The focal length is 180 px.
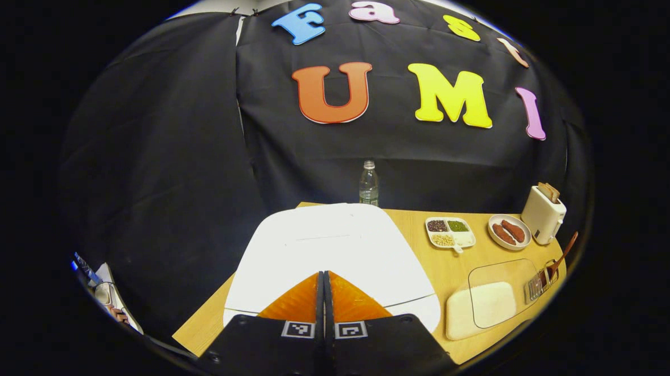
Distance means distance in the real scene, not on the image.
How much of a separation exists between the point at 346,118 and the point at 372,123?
0.100 m

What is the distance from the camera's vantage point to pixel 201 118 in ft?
1.677

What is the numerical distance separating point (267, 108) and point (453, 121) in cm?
76.9

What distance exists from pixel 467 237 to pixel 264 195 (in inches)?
34.07

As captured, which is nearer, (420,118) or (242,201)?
(420,118)

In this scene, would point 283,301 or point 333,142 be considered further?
point 333,142

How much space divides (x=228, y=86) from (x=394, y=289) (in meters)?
0.927

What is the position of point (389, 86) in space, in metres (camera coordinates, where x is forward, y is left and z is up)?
(0.563, -0.208, 0.440)

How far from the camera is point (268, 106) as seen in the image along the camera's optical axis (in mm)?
676

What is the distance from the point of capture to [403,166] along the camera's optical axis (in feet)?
2.189

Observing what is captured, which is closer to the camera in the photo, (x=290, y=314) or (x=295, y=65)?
(x=290, y=314)

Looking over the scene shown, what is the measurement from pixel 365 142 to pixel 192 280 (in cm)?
101.4

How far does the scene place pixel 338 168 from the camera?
0.733 m

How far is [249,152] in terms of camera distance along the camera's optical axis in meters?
0.741

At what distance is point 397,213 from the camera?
62.4cm

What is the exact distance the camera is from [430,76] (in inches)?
19.55

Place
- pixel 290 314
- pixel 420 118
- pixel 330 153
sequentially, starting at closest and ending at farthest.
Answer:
pixel 290 314 → pixel 420 118 → pixel 330 153

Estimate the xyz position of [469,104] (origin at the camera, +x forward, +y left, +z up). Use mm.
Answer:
(492, -535, 387)

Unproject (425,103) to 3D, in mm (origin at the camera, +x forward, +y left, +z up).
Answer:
(552, -344, 367)

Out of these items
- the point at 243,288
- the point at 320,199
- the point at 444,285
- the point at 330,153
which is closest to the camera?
the point at 243,288

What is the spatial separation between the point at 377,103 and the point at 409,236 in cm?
54.1

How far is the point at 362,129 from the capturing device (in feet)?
2.139

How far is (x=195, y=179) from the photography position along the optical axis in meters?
0.542
